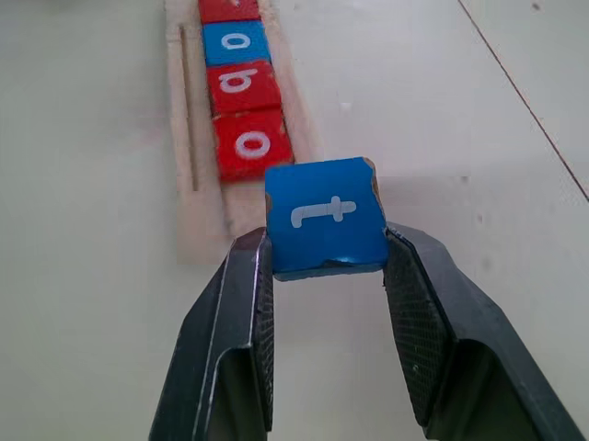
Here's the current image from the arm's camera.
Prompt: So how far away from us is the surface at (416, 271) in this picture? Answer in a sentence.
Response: Along the camera's viewing axis, the surface at (416, 271) is 7.1 centimeters out.

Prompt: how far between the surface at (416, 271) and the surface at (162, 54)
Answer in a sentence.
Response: The direct distance between the surface at (416, 271) and the surface at (162, 54) works out to 19.2 centimeters.

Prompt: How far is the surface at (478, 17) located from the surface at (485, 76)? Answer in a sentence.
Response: The segment joining the surface at (478, 17) and the surface at (485, 76) has a length of 5.6 centimeters.

